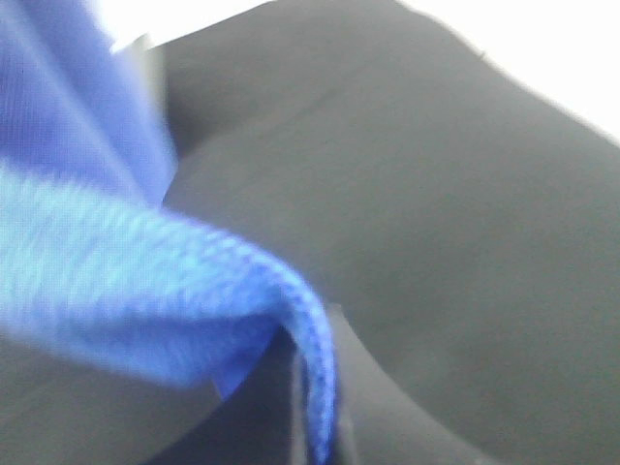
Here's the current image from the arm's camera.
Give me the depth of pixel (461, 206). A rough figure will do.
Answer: Estimated at 67 centimeters.
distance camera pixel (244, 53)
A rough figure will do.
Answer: It's about 79 centimeters away.
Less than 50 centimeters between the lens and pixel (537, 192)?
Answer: No
